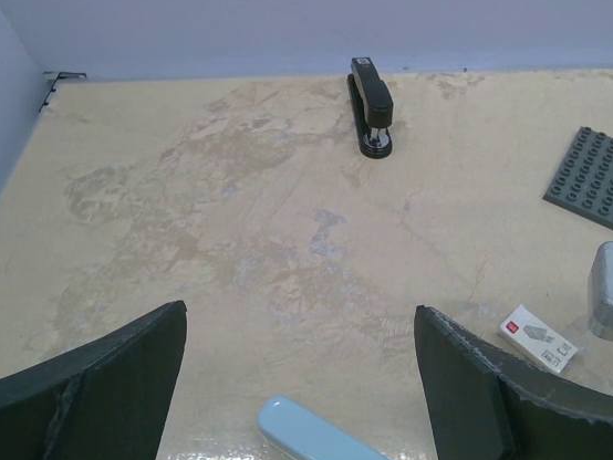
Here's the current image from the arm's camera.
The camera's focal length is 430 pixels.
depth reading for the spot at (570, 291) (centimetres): 37.2
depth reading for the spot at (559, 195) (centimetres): 43.0
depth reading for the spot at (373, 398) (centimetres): 32.6
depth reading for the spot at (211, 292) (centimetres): 38.9
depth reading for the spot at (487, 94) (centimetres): 54.6
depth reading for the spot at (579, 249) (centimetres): 39.9
